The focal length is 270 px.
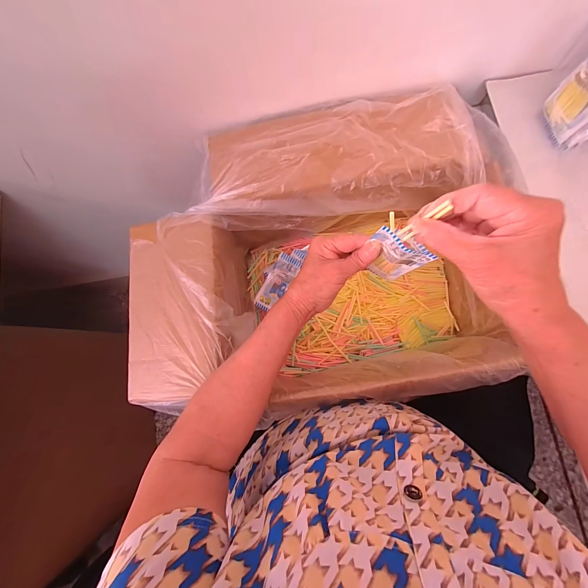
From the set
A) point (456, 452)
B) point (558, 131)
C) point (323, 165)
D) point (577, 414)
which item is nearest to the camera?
point (577, 414)

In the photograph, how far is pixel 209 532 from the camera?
0.210 meters

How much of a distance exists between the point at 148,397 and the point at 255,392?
153 millimetres

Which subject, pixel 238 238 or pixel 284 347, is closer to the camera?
pixel 284 347

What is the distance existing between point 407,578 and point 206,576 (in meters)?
0.132

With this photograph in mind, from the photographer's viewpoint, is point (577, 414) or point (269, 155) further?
point (269, 155)

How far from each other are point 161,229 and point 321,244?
218 mm

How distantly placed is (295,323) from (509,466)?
0.406m

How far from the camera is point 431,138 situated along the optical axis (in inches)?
13.71

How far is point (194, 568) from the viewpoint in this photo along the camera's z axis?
184 millimetres

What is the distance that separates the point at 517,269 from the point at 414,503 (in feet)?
0.666

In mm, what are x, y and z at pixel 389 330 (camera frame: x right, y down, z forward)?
(173, 66, 492)

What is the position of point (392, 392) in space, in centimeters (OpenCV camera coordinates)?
(12.0, 11.9, 32.8)

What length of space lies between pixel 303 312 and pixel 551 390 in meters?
0.229

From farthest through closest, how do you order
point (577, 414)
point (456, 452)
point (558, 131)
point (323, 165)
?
point (558, 131) > point (323, 165) > point (456, 452) > point (577, 414)

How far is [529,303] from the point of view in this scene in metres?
0.192

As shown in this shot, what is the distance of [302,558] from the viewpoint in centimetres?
17.7

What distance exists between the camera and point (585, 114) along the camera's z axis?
0.336 metres

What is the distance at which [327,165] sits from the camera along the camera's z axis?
0.337 metres

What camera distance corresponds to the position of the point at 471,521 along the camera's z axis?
21.2 cm

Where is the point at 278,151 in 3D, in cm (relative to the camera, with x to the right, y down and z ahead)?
(-2.0, -17.7, 33.5)

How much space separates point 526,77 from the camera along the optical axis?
369mm

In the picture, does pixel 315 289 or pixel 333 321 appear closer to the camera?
pixel 315 289
